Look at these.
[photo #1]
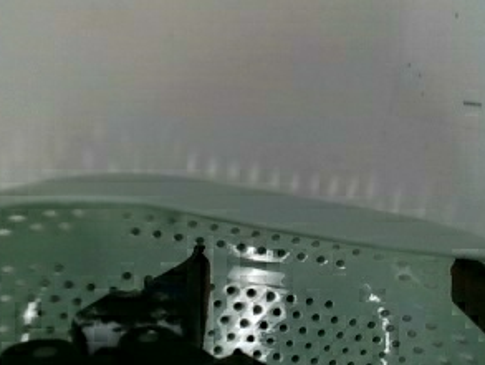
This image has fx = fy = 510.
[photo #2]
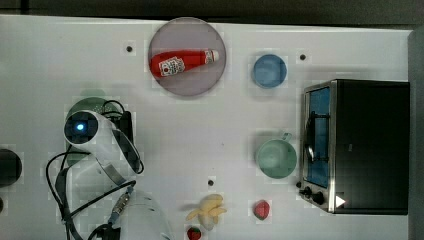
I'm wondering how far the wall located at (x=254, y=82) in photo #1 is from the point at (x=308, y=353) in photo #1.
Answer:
Around 11.0 cm
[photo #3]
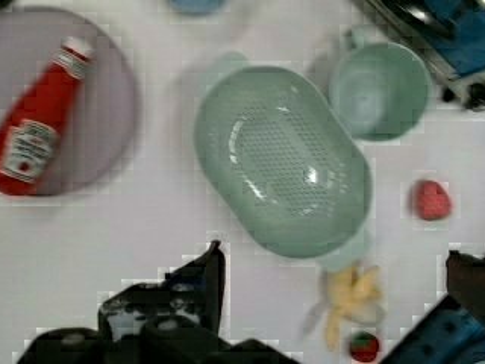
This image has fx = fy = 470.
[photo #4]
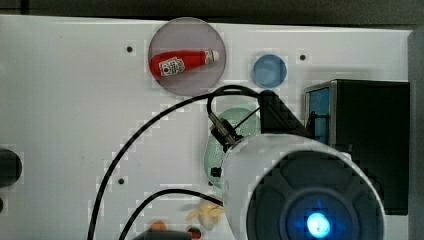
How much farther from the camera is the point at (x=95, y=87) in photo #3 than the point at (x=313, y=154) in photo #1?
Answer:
32.8 cm
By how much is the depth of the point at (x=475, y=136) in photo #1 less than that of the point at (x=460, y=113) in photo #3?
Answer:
42.4 cm
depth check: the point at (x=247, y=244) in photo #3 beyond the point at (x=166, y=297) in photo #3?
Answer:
Yes
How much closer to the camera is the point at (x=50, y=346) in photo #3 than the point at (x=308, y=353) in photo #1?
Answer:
11.5 cm
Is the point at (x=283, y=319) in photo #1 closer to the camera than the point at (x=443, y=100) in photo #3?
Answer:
Yes
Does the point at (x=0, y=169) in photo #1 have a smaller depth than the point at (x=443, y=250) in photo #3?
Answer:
Yes
